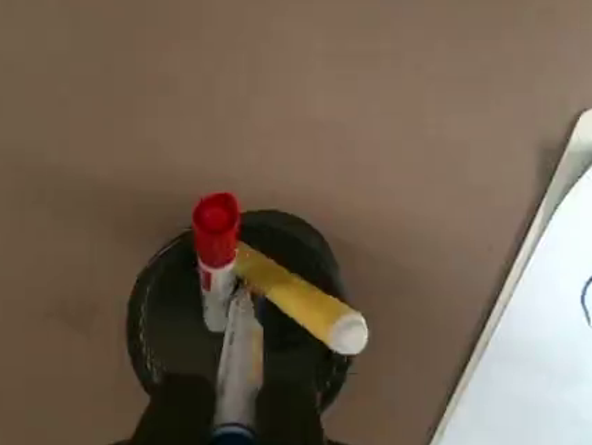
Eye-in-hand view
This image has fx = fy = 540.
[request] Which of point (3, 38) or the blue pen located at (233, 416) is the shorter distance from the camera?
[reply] blue pen located at (233, 416)
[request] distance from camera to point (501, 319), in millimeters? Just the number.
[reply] 292
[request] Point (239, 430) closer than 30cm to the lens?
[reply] Yep
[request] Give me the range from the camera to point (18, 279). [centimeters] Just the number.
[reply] 30.6
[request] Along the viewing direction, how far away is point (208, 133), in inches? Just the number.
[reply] 11.5
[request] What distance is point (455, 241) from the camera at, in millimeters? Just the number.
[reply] 290
